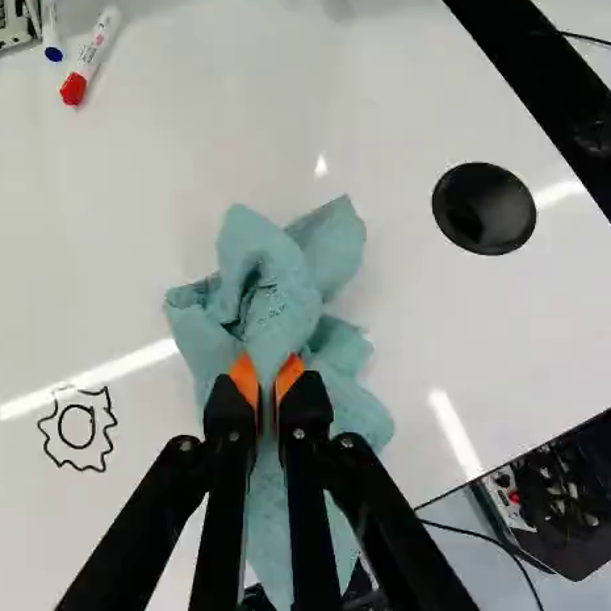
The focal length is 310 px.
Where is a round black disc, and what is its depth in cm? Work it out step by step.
Position in the image: (485, 206)
Endpoints: (447, 171), (521, 246)
Apparent size = sqrt((521 - 447)**2 + (246 - 171)**2) = 105 px
Physical size ~ 9.1 cm
Distance = focal length * physical size / apparent size = 310 * 9.1 / 105 = 26.9 cm
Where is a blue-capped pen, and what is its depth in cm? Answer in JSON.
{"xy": [51, 22], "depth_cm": 32.3}
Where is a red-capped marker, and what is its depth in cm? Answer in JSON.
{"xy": [91, 57], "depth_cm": 31.1}
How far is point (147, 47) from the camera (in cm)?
32.7
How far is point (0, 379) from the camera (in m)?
0.258
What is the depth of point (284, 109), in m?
0.305
